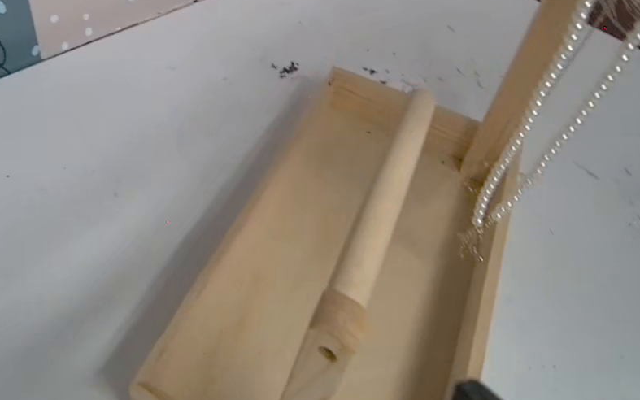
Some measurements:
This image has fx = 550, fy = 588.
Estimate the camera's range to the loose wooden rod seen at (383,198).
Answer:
23.9 centimetres
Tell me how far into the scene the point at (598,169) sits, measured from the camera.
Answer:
52.3 centimetres
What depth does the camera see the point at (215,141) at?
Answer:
44.8 centimetres
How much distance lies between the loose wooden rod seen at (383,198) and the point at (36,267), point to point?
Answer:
23.6 centimetres
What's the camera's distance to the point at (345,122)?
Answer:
49.0 centimetres
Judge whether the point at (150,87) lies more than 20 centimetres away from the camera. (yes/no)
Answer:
yes
